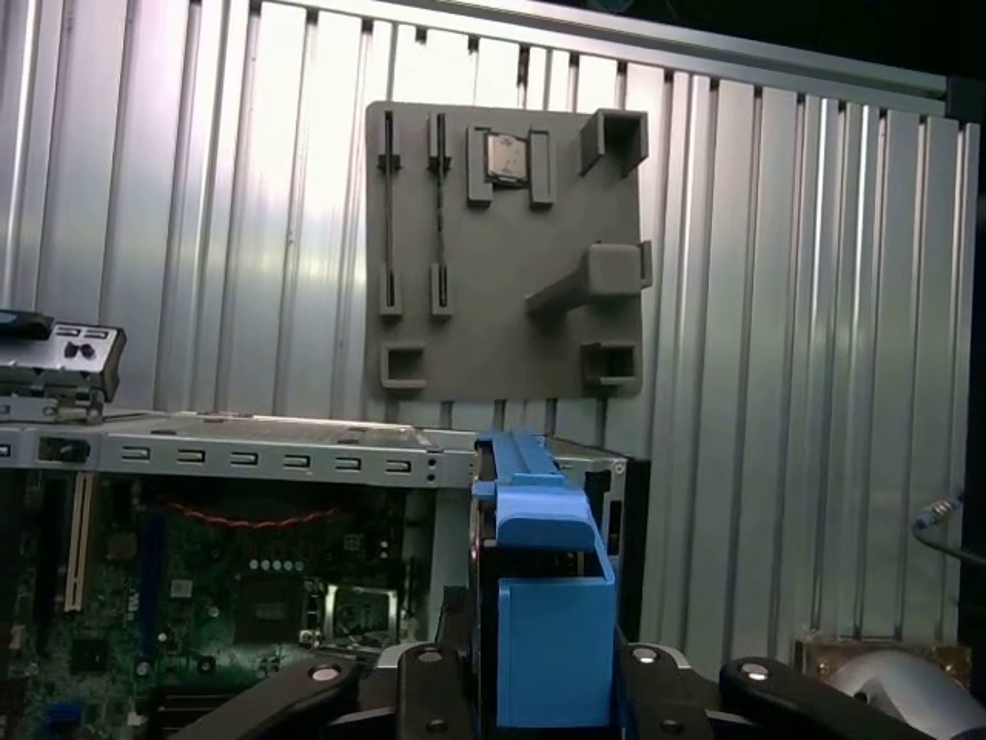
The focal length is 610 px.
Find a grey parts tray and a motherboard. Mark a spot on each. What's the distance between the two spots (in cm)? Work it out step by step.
Grey parts tray: at (509, 261), depth ≈ 45.3 cm
Motherboard: at (170, 589), depth ≈ 40.1 cm
Gap in the image plane ≈ 32.0 cm
Depth gap = 45.3 - 40.1 = 5.2 cm
Distance = √(gap in the image plane² + depth gap²) = √(32.0² + 5.2²) = 32.4 cm
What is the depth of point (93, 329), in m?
0.30
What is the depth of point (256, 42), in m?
0.44
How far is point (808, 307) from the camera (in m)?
0.51
